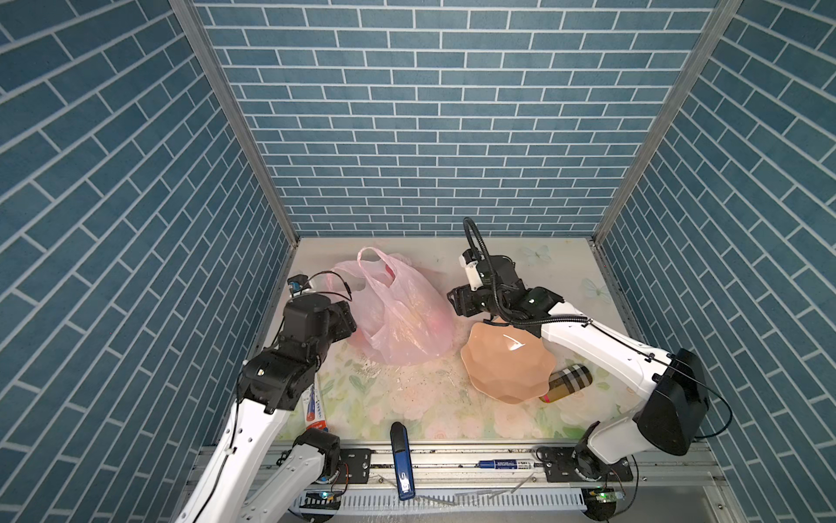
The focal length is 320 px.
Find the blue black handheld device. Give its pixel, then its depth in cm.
(399, 439), 77.4 cm
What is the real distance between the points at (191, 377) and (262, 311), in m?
0.341
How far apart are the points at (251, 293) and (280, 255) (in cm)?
22.5
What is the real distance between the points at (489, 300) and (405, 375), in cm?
38.2
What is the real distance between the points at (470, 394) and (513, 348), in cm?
18.3
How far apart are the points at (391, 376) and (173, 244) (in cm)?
60.4
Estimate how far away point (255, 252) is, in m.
1.015
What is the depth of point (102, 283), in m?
0.543
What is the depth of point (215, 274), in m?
0.819
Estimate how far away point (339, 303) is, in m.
0.634
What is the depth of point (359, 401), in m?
0.850
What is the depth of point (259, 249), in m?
1.040
